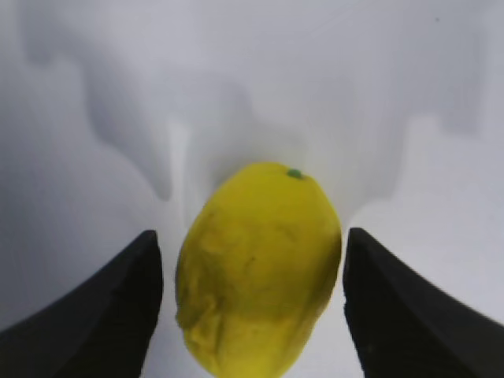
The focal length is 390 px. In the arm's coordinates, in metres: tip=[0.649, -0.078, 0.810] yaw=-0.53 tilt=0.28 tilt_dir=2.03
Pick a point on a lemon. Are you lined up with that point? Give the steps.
Lemon: at (260, 268)
Where the gripper would land: (250, 255)
Error right in the image ~ 0.007 m
Error up in the image ~ 0.009 m (as if seen from straight overhead; perspective puts the point's pixel below the landing spot)
Image right, in the arm's axes = (cos(yaw), sin(yaw)) = (cos(-0.53), sin(-0.53)) = (0.863, -0.506)
Image up, in the arm's axes = (-sin(yaw), cos(yaw)) = (0.506, 0.863)
Move = error right * image right + error up * image up = 0.007 * (0.863, -0.506) + 0.009 * (0.506, 0.863) = (0.011, 0.004) m
New position = tip + move = (0.649, -0.078) + (0.011, 0.004) = (0.660, -0.074) m
Length of the move = sqrt(0.011**2 + 0.004**2) = 0.012 m
Lined up (within 0.02 m)? 0.012 < 0.02, so yes
